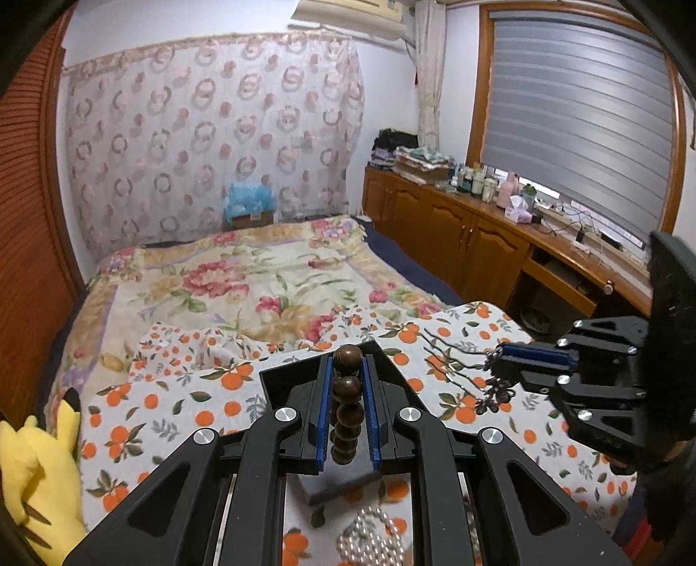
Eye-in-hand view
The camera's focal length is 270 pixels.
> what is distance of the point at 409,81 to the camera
Around 1.729m.
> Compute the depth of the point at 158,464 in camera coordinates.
Maybe 0.180m.
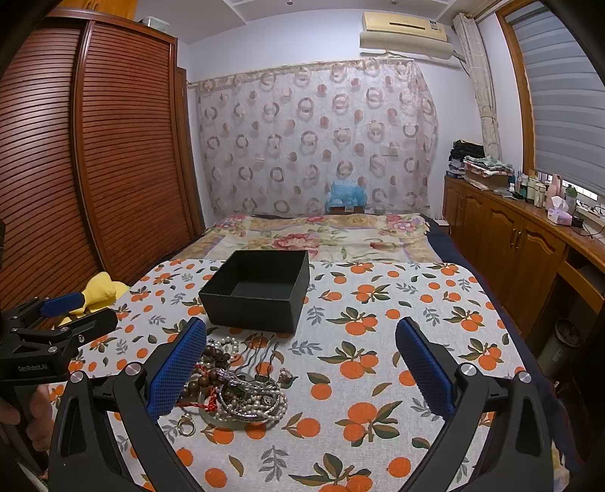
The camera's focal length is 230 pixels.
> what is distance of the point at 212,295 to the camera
Around 0.279m.
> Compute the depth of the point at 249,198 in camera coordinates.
Maybe 2.252m.
